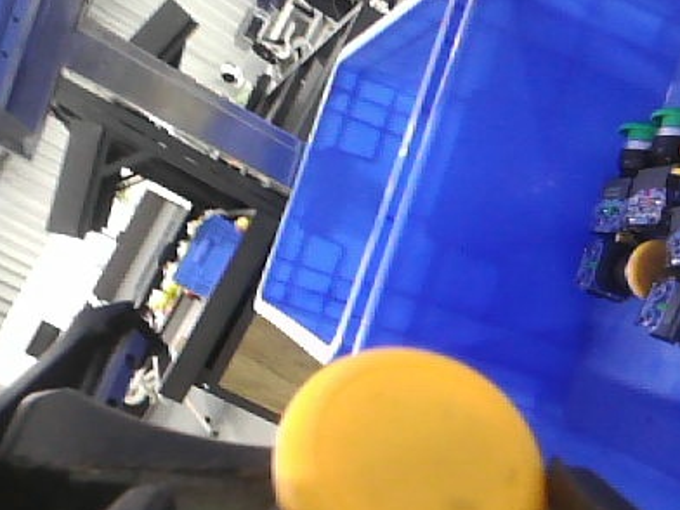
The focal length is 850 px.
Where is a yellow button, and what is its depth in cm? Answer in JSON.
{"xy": [410, 486], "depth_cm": 10.9}
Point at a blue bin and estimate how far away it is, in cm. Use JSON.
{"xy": [318, 281], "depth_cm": 104.1}
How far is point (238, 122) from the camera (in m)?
1.09
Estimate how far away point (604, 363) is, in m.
0.56
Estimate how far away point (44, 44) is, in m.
0.93
